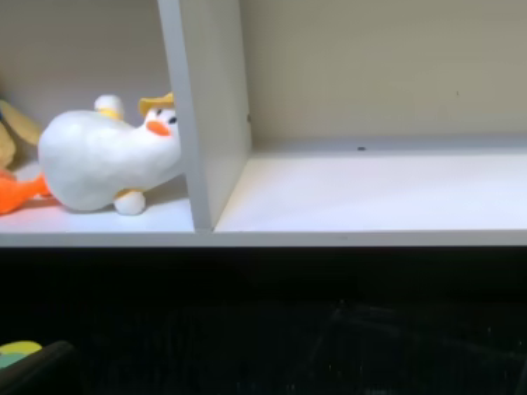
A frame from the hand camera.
What lateral direction should the gripper take to approach the divider seen at 198,90?
left

in the photo, does the divider seen at 198,90 have to go down or up to get to the white duck seen at 108,160?
down

Is the white duck seen at 108,160 to the right of the divider seen at 198,90 or to the left of it, in the image?
left

Does the gripper overshoot the white duck seen at 108,160 with its fingertips when it advances 110 millimeters in its pointing direction?
no

Suppose the gripper extends 500 millimeters forward. Do the fingertips end up short of the point level with the divider seen at 198,90?
no

